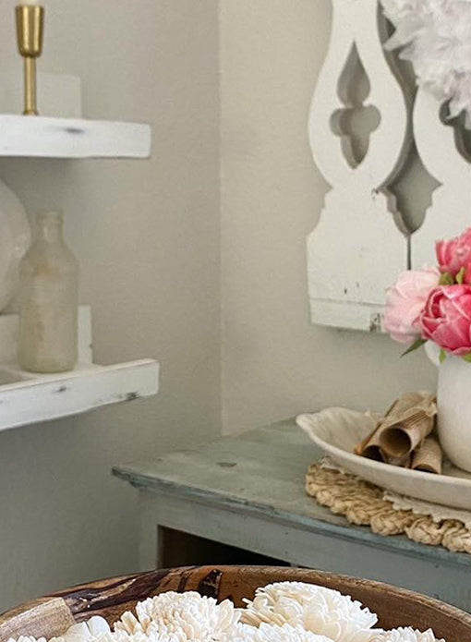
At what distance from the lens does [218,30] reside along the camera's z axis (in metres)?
1.77

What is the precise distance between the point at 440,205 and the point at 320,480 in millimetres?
440

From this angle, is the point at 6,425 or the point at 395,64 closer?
the point at 6,425

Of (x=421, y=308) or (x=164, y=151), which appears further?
(x=164, y=151)

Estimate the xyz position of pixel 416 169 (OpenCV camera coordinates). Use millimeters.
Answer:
(248, -206, 1533)

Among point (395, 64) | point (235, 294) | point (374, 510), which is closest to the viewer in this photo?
point (374, 510)

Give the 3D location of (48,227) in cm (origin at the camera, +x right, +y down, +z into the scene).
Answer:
(-23, -11, 137)

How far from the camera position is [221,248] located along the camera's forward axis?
1.80 meters

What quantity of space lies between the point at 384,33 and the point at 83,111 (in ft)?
1.38

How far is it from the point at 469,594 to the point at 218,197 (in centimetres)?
89

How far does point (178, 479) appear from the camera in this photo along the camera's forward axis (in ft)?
4.28

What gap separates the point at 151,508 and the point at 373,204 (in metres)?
0.53

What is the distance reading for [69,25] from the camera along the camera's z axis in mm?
1521

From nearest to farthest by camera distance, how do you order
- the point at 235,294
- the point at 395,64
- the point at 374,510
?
the point at 374,510
the point at 395,64
the point at 235,294

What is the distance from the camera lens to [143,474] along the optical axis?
133cm

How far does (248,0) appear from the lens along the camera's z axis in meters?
1.72

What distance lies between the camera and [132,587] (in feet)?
2.23

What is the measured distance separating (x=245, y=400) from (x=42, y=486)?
40 centimetres

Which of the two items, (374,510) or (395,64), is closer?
(374,510)

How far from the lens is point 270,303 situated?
174 centimetres

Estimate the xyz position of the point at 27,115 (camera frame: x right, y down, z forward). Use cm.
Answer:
(-24, -24, 128)

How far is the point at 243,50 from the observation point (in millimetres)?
1735

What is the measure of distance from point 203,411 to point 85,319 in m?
0.37
